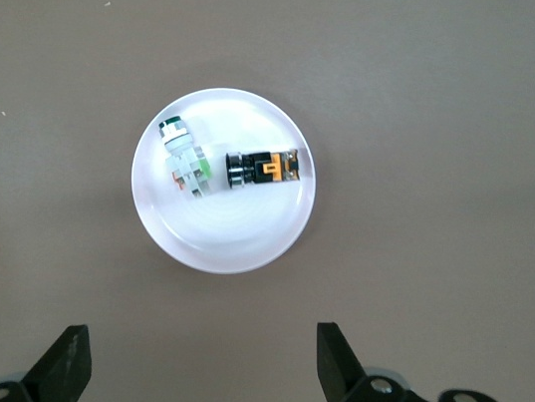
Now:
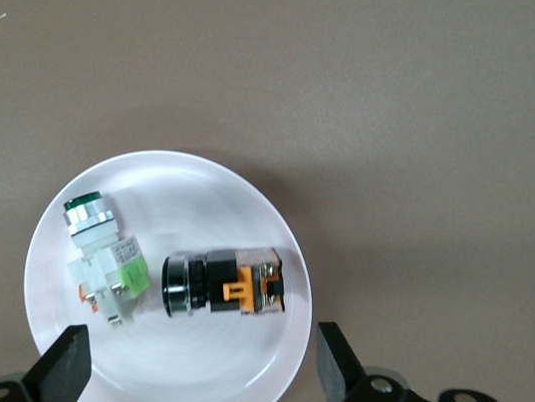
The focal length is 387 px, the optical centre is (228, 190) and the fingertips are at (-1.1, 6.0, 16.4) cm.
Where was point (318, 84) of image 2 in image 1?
[317, 46]
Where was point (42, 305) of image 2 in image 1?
[141, 193]
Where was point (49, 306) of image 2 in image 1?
[145, 194]
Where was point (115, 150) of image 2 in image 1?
[188, 90]
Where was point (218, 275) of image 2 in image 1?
[260, 160]
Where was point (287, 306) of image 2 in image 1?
[300, 183]
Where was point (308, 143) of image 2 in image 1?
[310, 82]
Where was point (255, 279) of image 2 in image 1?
[282, 160]
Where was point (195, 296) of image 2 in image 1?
[246, 174]
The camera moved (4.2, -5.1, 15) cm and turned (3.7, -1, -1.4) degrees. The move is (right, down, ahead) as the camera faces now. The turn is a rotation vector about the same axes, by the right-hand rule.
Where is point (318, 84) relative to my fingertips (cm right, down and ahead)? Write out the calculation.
In image 1: (317, 46)
Lens distortion: small
Corrected for the turn = (317, 46) rotated by (-3.7, 1, 1.4) degrees = (325, 76)
Shift in y = 76 - 84 = -8 px, too small to triangulate
Depth by eye ≈ 23.3 cm
Right of the camera = (x - centre x) * depth / focal length = (318 - 228) * 23.3 / 387 = 5.4 cm
Down from the camera = (y - centre y) * depth / focal length = (84 - 190) * 23.3 / 387 = -6.4 cm
From the fingertips = (right, down, depth) - fingertips = (5.4, -6.4, 23.3) - (-1.1, 6.0, 16.4) = (6.5, -12.4, 6.9) cm
Is that point where the fingertips would close? no
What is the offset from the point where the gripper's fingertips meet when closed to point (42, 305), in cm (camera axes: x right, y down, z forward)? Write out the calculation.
In image 1: (141, 193)
Lens distortion: small
Corrected for the turn = (141, 193) rotated by (-3.7, 1, 1.4) degrees = (148, 216)
Shift in x = 148 - 42 = 106 px
Pixels from centre = 148 - 228 = -80 px
Depth = (focal length * move right - pixels from centre * move ahead) / shift = (387 * 4.2 - (-80) * 15) / 106 = (1625.4 - (-1200)) / 106 = 2825.4 / 106 = 26.7 cm
Right of the camera ≈ -13.0 cm
Down from the camera ≈ 8.1 cm
From the fingertips = (right, down, depth) - fingertips = (-13.0, 8.1, 26.7) - (-1.1, 6.0, 16.4) = (-11.9, 2.1, 10.3) cm
Is that point where the fingertips would close? no
